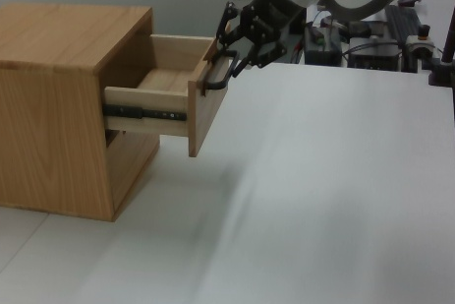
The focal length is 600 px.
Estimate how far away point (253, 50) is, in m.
1.09
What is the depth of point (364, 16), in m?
0.87
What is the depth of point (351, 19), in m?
0.89
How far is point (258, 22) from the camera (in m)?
1.05
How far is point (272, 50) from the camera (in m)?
1.09
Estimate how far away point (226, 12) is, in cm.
105.2
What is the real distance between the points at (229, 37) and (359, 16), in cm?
27.9
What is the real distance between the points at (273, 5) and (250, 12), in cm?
5.1
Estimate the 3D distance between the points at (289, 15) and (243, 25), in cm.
8.5
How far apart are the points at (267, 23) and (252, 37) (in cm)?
5.4
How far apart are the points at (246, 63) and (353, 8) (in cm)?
27.3
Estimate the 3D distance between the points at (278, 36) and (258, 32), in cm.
3.6
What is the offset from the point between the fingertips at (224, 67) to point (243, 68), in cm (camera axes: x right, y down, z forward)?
3.3, 0.6, -1.7
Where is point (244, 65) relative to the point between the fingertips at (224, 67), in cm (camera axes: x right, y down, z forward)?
3.4, 0.2, -2.1
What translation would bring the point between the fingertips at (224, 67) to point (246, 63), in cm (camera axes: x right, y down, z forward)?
3.7, -0.1, -2.4
